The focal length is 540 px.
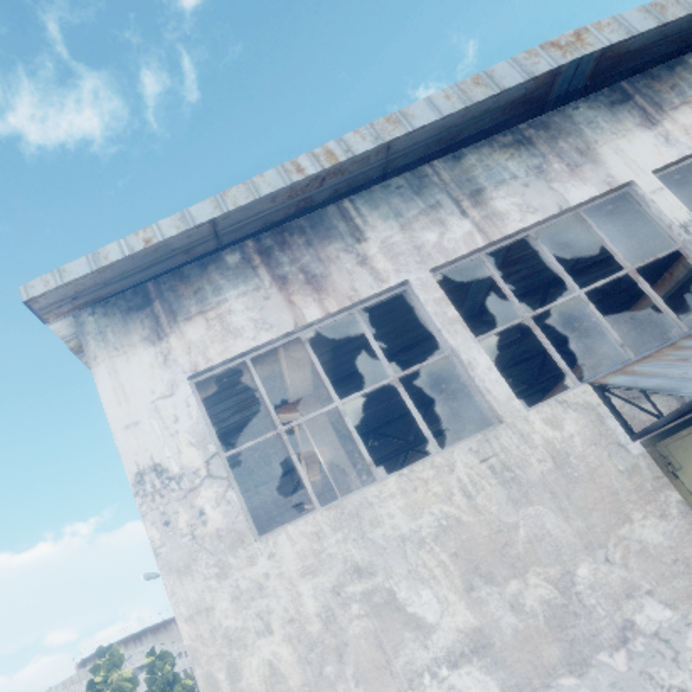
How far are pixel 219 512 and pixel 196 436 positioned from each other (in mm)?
1146

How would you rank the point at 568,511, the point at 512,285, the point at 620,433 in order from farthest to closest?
the point at 512,285, the point at 620,433, the point at 568,511

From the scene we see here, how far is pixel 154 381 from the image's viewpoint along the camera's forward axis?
7775 mm

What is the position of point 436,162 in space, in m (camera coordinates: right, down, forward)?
(1.48, -3.08, 9.78)

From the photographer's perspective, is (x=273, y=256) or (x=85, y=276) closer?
(x=85, y=276)

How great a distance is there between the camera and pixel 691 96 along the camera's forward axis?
10479 millimetres

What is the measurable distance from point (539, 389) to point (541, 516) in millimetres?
25752

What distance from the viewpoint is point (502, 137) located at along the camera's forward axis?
1005cm

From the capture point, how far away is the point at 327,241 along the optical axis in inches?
354

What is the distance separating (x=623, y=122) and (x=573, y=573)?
766 centimetres

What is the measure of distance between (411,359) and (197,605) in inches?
498

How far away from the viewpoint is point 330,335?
13642 millimetres

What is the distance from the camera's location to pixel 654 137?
10.0 metres

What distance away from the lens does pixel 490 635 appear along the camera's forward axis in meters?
6.37

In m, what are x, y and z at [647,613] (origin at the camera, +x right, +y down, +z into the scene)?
(3.52, 3.19, 6.56)

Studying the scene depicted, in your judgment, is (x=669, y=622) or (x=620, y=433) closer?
(x=669, y=622)

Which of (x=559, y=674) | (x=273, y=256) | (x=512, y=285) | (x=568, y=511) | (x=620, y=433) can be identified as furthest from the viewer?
(x=512, y=285)

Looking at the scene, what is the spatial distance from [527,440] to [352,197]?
15.8ft

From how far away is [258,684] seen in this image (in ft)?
19.7

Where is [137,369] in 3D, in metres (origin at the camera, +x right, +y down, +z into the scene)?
(-3.19, 0.37, 7.86)

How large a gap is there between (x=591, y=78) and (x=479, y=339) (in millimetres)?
5519

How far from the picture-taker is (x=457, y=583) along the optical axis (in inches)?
261

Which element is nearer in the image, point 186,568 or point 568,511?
point 186,568
